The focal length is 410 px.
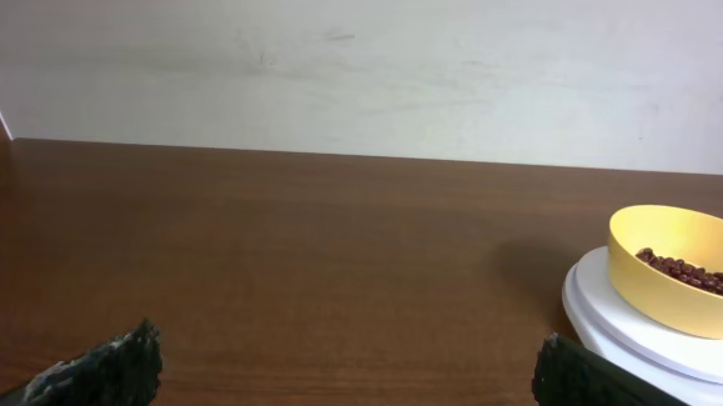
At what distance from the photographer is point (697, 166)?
62.5 centimetres

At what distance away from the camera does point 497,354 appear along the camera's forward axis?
31.0 cm

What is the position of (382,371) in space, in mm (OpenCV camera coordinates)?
(15, 122, 290)

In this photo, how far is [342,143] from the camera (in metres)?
0.621

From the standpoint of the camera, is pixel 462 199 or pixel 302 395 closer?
pixel 302 395

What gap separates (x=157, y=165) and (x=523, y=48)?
1.731ft

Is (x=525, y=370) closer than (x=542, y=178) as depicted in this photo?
Yes

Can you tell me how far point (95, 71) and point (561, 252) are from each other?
0.659 meters

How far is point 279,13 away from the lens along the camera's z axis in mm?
536

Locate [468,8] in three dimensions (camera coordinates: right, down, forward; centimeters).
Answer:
(13.9, -25.2, 52.8)

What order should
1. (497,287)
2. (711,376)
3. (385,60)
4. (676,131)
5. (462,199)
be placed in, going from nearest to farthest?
(711,376) → (497,287) → (462,199) → (385,60) → (676,131)

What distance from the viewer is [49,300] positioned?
1.090 ft

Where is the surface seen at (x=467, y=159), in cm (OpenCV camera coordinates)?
(16.3, -6.7, 62.9)

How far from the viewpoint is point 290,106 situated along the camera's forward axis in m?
0.596

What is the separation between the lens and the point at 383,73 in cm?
56.9

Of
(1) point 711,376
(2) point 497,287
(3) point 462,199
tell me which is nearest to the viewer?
(1) point 711,376

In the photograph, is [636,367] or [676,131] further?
[676,131]

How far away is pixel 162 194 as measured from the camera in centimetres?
49.6

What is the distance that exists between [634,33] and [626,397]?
61.8cm

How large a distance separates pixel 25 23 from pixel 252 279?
1.678 ft

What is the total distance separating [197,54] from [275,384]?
470 millimetres

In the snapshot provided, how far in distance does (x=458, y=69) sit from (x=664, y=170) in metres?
0.366

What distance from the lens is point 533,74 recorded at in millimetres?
565
